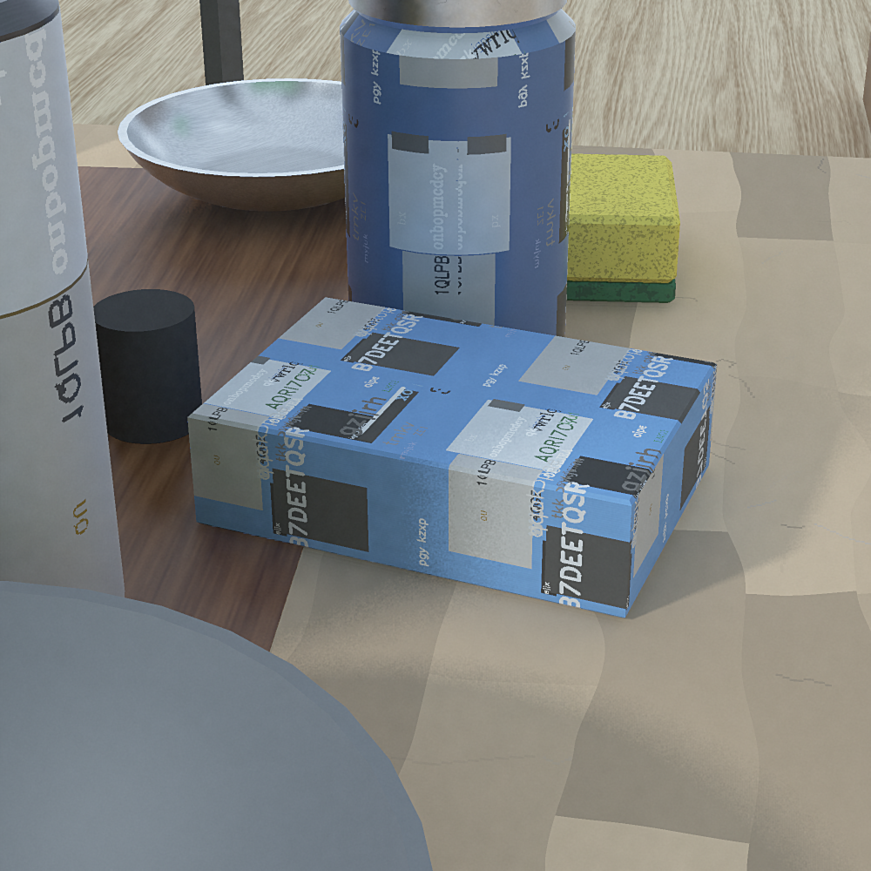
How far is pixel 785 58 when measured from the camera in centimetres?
363.4

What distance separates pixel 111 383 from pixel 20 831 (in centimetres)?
16.4

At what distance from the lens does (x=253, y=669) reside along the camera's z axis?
0.26 m

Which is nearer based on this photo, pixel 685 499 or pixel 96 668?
pixel 96 668

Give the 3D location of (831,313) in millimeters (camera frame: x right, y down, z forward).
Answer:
(115, -35, 496)

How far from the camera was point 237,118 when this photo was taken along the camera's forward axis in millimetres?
618

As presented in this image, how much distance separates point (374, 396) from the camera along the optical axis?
387 millimetres

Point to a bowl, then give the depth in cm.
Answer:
(245, 143), 61.4 cm

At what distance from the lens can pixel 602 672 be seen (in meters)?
0.34

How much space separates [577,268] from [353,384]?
0.13 meters

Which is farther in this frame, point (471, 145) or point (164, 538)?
point (471, 145)

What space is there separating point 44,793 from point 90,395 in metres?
0.08

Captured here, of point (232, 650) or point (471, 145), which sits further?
point (471, 145)

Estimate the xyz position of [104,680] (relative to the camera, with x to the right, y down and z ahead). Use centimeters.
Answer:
(-5.4, 4.0, 27.9)

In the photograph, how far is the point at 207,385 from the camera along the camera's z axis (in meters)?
0.46

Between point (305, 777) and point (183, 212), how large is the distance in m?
0.34

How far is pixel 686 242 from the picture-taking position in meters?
0.55

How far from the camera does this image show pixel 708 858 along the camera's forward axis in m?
0.30
